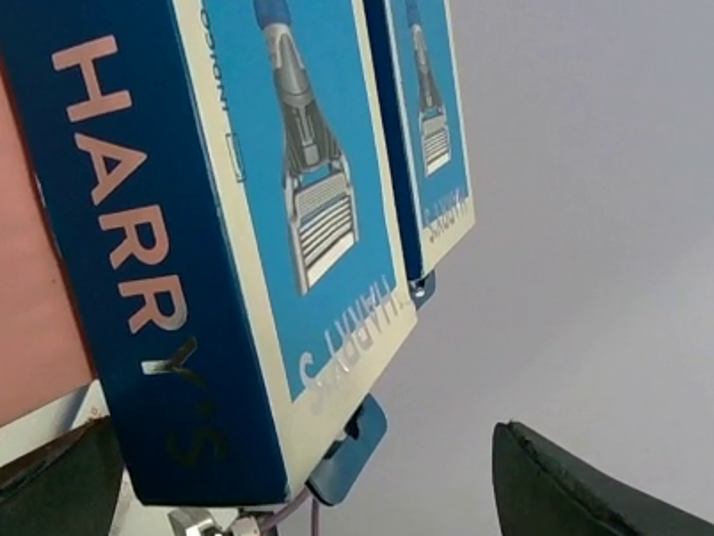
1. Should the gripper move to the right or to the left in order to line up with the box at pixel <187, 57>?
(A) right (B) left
(B)
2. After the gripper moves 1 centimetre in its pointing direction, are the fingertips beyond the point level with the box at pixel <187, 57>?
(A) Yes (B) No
(B)
